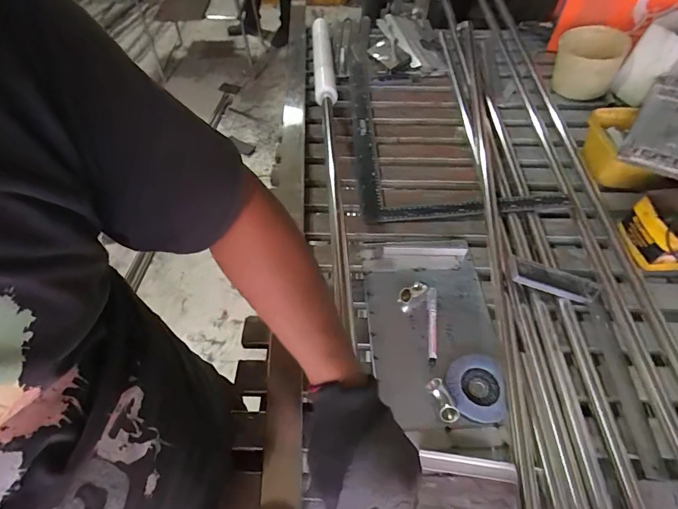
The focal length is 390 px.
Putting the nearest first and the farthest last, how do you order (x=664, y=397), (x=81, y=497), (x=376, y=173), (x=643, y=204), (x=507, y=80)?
(x=81, y=497) < (x=664, y=397) < (x=643, y=204) < (x=376, y=173) < (x=507, y=80)

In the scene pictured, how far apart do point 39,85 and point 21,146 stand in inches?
1.28

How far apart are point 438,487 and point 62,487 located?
42.2cm

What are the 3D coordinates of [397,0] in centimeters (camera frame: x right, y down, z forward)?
(29.4, -126.7, 194.2)

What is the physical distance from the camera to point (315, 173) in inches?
34.09

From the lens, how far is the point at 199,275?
5.421 ft

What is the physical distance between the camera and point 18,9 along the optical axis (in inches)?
7.51

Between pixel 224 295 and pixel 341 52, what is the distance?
3.383 feet

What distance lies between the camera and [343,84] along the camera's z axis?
43.32 inches

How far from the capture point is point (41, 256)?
8.63 inches

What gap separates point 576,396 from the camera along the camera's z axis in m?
0.56

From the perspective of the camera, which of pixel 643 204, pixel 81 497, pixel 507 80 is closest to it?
pixel 81 497

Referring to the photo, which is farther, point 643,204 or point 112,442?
point 643,204

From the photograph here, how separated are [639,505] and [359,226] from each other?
0.57 m

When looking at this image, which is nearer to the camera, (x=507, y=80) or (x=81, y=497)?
(x=81, y=497)

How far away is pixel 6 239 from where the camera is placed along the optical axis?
0.20 meters

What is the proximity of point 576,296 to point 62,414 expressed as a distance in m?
0.68

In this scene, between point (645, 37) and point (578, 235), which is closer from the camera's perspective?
point (578, 235)

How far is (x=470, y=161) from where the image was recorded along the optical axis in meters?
0.86

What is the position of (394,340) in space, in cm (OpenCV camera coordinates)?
(8.9, 13.7, 62.0)

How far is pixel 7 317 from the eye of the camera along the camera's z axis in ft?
0.71

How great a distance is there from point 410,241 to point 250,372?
373 millimetres

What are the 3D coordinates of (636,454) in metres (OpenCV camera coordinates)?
(0.397, 0.267, 0.520)
